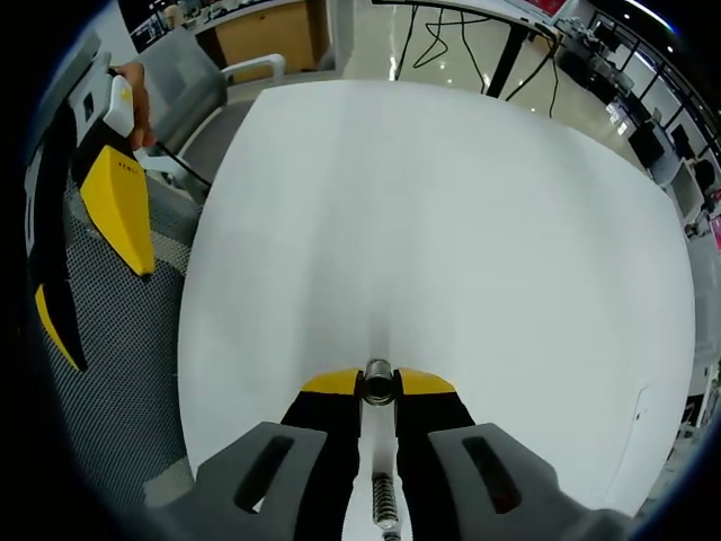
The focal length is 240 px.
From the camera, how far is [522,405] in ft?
0.472

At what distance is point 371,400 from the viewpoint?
0.101m

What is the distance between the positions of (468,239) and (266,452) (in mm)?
192

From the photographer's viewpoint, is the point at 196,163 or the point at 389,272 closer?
the point at 389,272

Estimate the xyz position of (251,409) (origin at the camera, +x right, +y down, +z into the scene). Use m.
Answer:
(-0.092, 0.109, 0.143)

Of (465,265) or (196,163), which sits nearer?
(465,265)

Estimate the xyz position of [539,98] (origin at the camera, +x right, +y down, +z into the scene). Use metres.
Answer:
(1.661, -1.669, 1.452)

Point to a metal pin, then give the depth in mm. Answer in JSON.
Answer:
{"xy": [379, 380], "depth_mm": 105}

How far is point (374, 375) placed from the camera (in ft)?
0.361

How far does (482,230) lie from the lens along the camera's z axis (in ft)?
0.617

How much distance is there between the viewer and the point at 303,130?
22.2 cm

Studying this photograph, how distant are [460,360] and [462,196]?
0.455ft

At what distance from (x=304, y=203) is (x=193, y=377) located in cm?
18.4

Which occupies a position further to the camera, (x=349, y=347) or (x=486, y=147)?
(x=486, y=147)

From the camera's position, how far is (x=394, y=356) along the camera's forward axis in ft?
0.519

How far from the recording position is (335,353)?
6.24 inches

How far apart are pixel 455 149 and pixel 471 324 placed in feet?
0.568

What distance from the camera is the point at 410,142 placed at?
216 mm
